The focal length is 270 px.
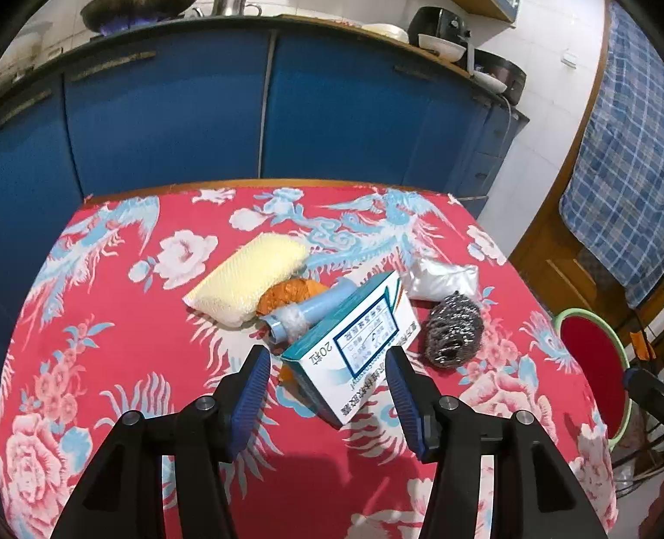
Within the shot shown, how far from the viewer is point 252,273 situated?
0.18 m

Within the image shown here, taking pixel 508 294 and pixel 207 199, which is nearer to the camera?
pixel 508 294

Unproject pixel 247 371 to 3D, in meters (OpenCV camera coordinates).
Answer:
(-0.033, 0.039, 0.094)

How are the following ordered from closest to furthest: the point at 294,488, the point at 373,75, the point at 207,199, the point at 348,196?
the point at 294,488
the point at 207,199
the point at 348,196
the point at 373,75

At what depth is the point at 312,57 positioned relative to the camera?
1.305 ft

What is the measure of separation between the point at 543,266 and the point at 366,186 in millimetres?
1284

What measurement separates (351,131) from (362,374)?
0.59 metres

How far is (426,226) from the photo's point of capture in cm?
30.8

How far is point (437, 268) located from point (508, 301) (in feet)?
0.38

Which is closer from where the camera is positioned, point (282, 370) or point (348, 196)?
point (282, 370)

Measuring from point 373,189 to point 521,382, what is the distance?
28.8 centimetres

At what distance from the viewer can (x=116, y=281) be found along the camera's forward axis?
0.18 meters

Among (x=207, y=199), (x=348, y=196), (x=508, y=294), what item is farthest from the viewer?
(x=348, y=196)

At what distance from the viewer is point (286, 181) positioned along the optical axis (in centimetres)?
32.8

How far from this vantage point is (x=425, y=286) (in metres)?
0.20

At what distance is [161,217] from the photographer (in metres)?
0.24

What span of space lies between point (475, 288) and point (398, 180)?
0.66m

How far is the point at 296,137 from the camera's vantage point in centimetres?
51.9

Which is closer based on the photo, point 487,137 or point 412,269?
point 412,269

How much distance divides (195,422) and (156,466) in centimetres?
2.2

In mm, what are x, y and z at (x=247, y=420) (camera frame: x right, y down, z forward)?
(-29, 51, 78)

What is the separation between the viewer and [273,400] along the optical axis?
141 millimetres

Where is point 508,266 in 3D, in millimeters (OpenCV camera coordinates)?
(223, -6, 285)
